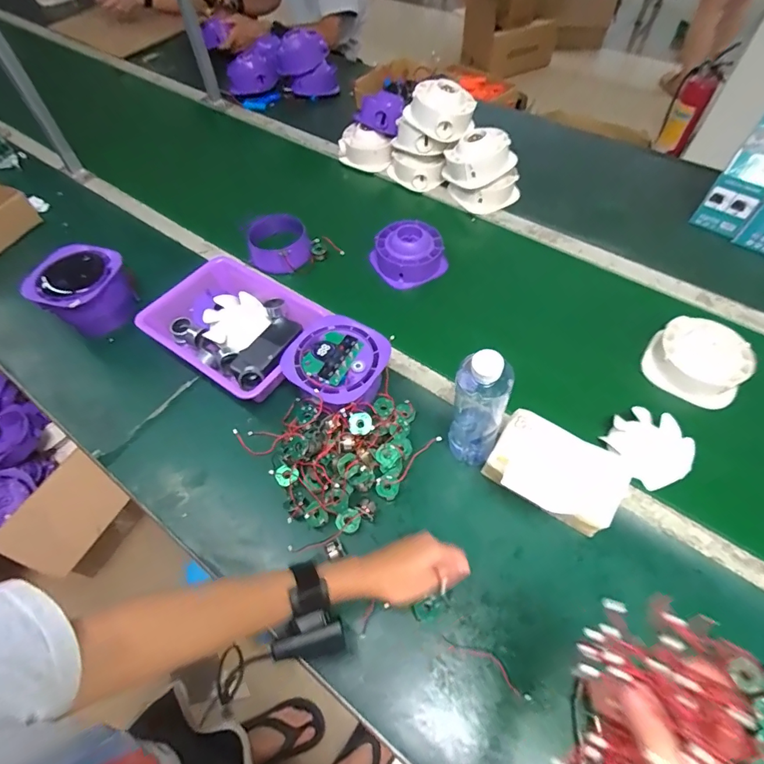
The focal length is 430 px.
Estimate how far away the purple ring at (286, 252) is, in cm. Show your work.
Edge pixels: (247, 244), (311, 244)
Physical span ≈ 13.1 cm
Apparent span = 311 − 247 = 64 px
Depth = focal length × physical span ÷ apparent span = 430 × 13.1 ÷ 64 = 88.0 cm
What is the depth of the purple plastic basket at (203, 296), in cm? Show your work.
Edge pixels: (162, 294), (284, 378)
Physical span ≈ 25.1 cm
Apparent span = √((284 − 162)² + (378 − 294)²) = 148 px
Depth = focal length × physical span ÷ apparent span = 430 × 25.1 ÷ 148 = 72.9 cm
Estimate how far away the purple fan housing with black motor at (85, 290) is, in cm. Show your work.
Edge pixels: (20, 292), (136, 292)
Physical span ≈ 20.7 cm
Apparent span = 136 − 20 = 116 px
Depth = focal length × physical span ÷ apparent span = 430 × 20.7 ÷ 116 = 76.7 cm
